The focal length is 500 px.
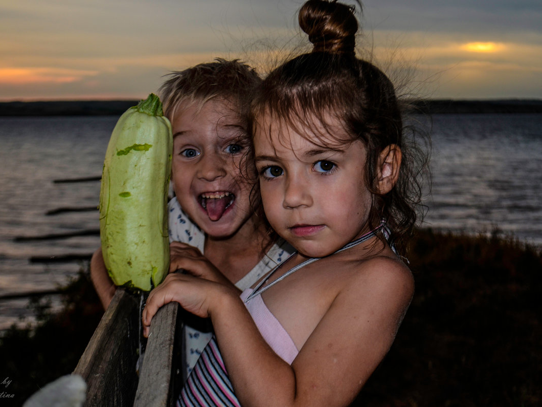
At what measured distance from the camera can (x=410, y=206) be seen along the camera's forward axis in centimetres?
241

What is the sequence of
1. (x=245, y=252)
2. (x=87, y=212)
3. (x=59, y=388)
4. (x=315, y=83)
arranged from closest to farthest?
(x=59, y=388)
(x=315, y=83)
(x=245, y=252)
(x=87, y=212)

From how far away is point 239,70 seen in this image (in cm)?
294

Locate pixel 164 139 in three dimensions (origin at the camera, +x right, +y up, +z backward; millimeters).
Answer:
(-390, 235, -1854)

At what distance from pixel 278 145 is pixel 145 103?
0.53 m

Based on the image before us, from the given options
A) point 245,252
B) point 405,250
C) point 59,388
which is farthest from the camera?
point 245,252

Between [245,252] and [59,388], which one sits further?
[245,252]

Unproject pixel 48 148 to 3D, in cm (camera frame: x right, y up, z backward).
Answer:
(-2981, 733, -6771)

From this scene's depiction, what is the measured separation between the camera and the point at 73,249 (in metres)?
15.5

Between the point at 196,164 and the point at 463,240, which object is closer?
the point at 196,164

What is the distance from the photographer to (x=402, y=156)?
2329 mm

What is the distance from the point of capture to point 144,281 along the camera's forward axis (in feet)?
6.32

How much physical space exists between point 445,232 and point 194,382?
14893 mm

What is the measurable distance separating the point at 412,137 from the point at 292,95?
0.71m

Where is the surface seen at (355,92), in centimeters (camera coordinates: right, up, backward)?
(34, 45, -206)

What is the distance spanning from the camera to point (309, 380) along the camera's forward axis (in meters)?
1.70

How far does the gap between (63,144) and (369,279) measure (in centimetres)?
8112

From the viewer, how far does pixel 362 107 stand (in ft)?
6.72

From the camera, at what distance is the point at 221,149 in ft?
9.35

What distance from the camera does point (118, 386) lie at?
134 cm

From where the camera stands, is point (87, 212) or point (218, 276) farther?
point (87, 212)

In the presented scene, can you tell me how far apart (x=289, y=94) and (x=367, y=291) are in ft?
2.83

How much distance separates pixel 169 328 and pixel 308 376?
0.58 metres
